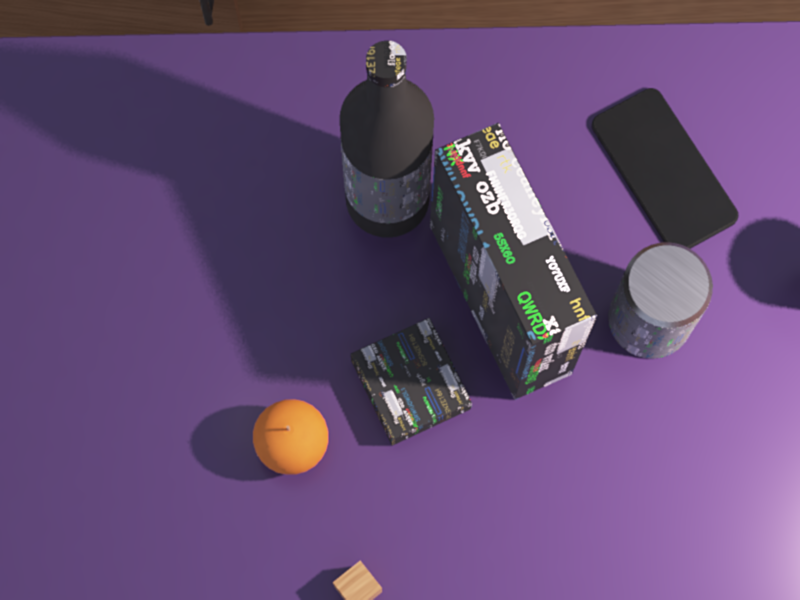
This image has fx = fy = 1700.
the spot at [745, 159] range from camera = 1.55 m
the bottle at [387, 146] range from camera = 1.33 m
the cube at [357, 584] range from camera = 1.41 m
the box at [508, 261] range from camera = 1.32 m
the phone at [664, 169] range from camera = 1.53 m
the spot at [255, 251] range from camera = 1.52 m
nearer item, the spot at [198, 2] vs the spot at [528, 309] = the spot at [528, 309]
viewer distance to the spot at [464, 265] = 1.44 m
